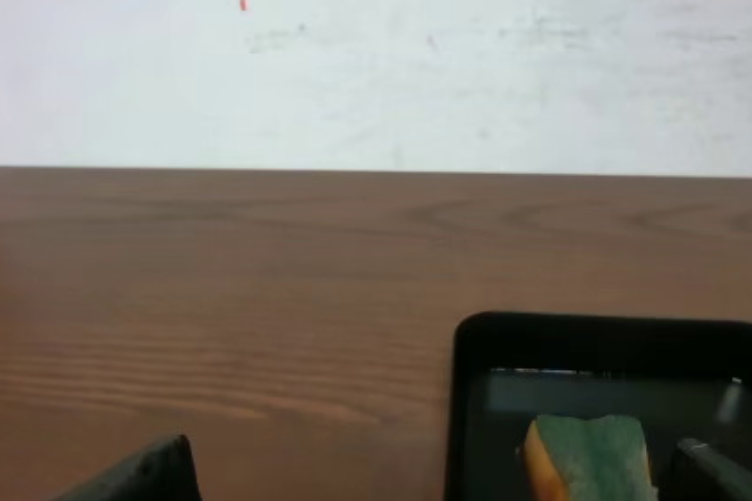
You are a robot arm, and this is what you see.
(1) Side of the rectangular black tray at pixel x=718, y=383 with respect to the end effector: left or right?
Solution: Right, that's it.
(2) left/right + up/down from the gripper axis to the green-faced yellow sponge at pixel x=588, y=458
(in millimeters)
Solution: It's 70mm to the right and 119mm down.
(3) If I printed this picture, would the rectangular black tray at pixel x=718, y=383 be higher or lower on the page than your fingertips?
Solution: In the picture, the rectangular black tray at pixel x=718, y=383 appears higher than the fingertips.
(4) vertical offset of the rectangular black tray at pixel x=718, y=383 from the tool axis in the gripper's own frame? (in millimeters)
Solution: It's 139mm down in the gripper's frame.
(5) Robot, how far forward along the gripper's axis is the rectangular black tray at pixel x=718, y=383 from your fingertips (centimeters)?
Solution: I'd say 20.1cm.
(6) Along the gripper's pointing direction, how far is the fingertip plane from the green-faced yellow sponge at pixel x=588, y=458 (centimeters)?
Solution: 12.2cm forward.
